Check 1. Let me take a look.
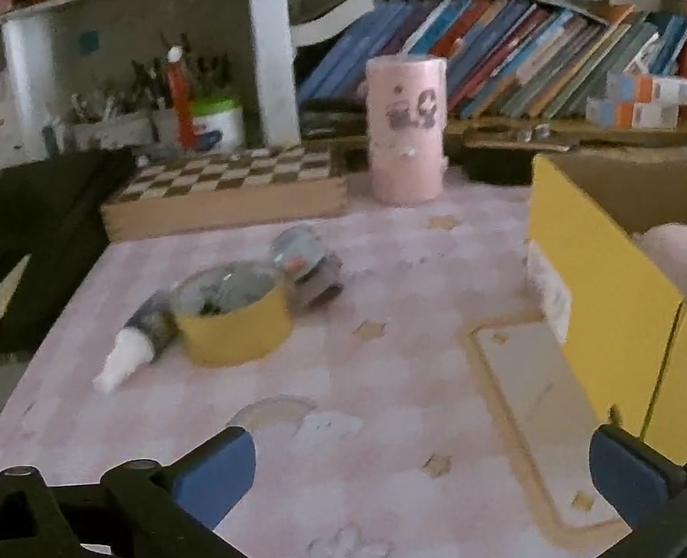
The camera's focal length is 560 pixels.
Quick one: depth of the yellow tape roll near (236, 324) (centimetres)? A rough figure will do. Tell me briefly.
Maybe 40 centimetres.
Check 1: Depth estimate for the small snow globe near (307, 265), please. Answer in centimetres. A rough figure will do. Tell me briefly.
About 44 centimetres from the camera.
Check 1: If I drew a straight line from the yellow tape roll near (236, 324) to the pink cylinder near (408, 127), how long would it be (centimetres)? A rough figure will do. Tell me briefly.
Looks like 31 centimetres.
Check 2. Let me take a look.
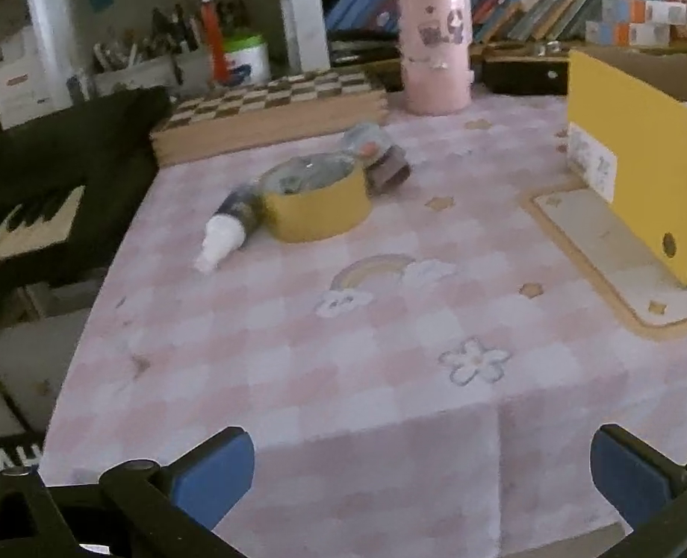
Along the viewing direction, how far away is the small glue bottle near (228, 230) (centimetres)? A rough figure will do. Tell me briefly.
Close to 44 centimetres.
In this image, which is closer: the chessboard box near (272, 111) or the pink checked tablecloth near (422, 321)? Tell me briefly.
The pink checked tablecloth sits closer.
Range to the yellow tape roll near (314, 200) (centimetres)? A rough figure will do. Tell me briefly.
About 44 centimetres.
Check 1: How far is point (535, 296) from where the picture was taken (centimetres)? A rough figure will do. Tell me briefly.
Approximately 45 centimetres.
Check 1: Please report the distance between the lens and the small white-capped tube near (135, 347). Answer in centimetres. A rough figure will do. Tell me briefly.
40 centimetres from the camera.
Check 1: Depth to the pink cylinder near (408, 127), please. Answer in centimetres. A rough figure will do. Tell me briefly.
Roughly 59 centimetres from the viewpoint.
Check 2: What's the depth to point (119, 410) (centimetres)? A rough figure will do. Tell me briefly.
I'd say 32 centimetres.
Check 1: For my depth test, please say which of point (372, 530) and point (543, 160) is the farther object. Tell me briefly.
My answer is point (543, 160).
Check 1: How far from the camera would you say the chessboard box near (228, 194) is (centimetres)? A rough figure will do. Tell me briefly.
It's roughly 61 centimetres from the lens.
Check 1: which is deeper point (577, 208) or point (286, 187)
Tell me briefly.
Point (286, 187) sits farther back.
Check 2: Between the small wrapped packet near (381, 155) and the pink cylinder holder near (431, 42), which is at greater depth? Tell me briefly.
The pink cylinder holder is further.
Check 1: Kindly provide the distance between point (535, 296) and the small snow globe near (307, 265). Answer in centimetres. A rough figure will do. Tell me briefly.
approx 19 centimetres
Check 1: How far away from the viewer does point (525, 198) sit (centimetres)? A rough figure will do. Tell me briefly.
Somewhere near 63 centimetres.
